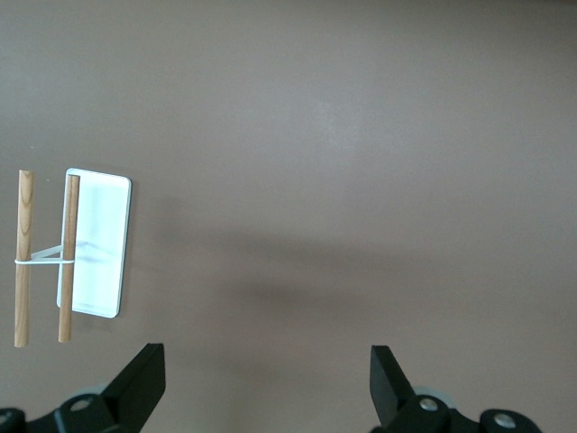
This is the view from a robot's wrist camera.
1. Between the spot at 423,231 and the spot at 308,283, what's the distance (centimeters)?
Approximately 19.6 centimeters.
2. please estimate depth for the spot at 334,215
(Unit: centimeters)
The spot at 334,215 sits about 54.4 centimeters away.
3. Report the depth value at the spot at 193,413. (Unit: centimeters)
Approximately 60.7 centimeters.
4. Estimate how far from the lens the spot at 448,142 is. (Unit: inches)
Close to 20.4 inches.
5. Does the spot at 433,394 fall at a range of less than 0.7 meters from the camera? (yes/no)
yes
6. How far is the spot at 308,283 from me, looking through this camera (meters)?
I'd say 0.561 meters.
